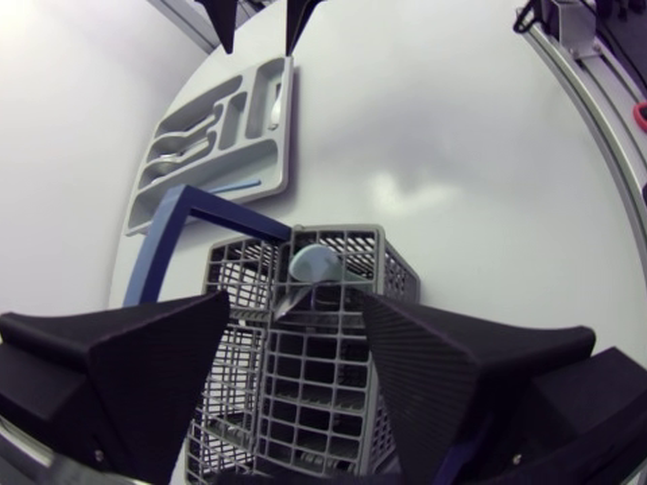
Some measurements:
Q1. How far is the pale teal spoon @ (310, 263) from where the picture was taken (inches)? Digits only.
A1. 6.7

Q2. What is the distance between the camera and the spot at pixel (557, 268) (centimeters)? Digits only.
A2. 20.8

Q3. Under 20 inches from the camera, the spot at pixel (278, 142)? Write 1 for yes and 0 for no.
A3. 1

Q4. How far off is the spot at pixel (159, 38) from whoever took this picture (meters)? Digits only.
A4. 0.806

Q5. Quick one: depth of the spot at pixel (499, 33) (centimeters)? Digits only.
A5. 29.4

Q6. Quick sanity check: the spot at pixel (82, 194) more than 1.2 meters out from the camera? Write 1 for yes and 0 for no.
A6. 0

